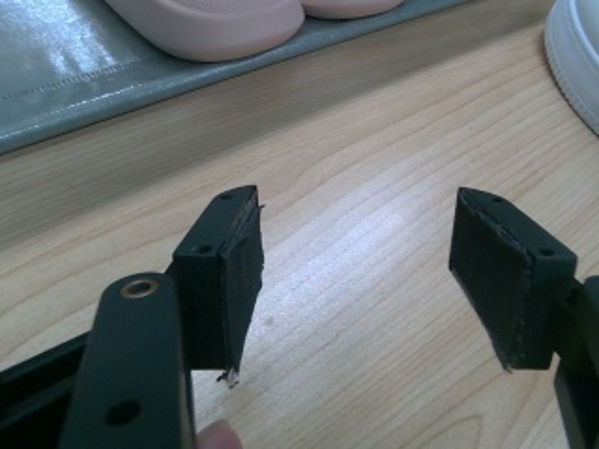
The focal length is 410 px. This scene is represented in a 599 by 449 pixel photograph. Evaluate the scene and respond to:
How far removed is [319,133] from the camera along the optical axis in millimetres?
211

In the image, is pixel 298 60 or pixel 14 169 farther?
pixel 298 60

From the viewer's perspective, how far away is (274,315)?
0.517 feet

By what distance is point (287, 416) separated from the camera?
0.457ft

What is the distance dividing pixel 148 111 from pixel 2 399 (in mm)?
163

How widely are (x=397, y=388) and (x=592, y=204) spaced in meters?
0.16

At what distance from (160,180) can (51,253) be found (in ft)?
0.16

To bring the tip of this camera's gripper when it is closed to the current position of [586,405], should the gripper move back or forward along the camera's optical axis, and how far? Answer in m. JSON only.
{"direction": "back", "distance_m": 0.046}

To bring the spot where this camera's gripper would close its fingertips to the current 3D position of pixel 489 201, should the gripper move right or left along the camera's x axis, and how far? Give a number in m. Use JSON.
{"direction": "right", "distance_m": 0.029}

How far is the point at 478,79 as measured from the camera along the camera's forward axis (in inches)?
10.12

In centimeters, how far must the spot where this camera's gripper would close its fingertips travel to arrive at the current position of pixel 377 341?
6.5

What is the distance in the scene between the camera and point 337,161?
20.3cm

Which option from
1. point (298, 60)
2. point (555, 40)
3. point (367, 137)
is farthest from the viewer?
point (555, 40)

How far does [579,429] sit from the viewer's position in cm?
6.4

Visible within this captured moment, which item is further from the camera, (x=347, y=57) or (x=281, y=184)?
(x=347, y=57)

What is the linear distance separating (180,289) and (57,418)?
2.8cm

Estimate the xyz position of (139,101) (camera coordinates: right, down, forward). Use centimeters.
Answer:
(-7.6, -5.9, 20.1)

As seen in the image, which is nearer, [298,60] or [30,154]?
[30,154]

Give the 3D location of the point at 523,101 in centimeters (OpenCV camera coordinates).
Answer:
(14.5, -8.0, 25.2)

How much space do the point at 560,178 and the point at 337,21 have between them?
0.16m

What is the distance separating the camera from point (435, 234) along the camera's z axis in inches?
7.36

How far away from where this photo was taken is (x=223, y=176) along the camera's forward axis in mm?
189

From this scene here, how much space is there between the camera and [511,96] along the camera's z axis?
253 millimetres

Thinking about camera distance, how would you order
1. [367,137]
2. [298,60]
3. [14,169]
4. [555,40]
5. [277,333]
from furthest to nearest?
1. [555,40]
2. [298,60]
3. [367,137]
4. [14,169]
5. [277,333]

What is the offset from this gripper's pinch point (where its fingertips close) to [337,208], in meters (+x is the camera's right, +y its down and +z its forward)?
(-0.001, -0.009, 0.077)

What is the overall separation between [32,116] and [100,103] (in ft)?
0.09

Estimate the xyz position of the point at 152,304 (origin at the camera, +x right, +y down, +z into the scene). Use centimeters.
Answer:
(-2.5, 1.4, 7.2)
